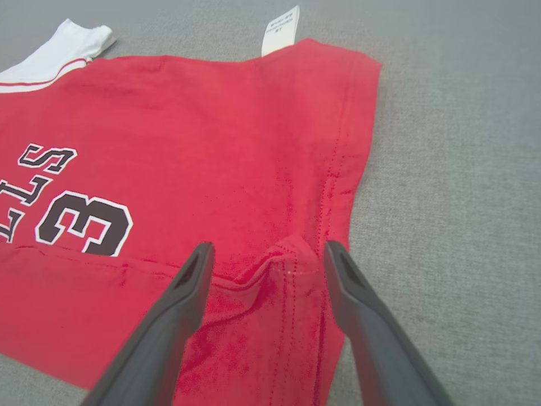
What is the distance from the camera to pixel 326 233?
138 mm

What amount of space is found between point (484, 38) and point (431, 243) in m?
0.151

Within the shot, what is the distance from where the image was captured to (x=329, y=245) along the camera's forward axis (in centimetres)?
10.2

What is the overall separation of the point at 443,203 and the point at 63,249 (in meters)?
0.223

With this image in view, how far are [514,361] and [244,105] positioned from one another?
0.195 m

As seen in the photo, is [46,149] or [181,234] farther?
[46,149]

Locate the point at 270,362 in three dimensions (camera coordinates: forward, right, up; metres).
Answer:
(0.120, 0.000, -0.072)

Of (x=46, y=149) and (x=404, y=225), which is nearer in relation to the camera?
(x=404, y=225)

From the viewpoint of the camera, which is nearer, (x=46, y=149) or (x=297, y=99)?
(x=297, y=99)

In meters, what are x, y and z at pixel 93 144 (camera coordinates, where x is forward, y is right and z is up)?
(0.208, -0.132, 0.044)

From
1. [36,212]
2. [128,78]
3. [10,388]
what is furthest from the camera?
[128,78]

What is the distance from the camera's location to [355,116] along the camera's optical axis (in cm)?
14.9

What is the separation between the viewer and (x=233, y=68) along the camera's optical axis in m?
0.210

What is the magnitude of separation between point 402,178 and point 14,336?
0.250 metres

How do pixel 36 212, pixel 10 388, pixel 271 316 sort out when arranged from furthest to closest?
pixel 36 212 > pixel 10 388 > pixel 271 316

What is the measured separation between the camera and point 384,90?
0.588 feet

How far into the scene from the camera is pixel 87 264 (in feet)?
0.533

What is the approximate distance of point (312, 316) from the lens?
0.404ft

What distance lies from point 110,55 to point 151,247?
0.226 metres

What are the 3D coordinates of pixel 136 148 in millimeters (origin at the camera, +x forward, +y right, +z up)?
(196, -94, 38)

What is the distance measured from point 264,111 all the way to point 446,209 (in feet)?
0.390

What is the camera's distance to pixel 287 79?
0.171 m

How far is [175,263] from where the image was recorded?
15.1 cm
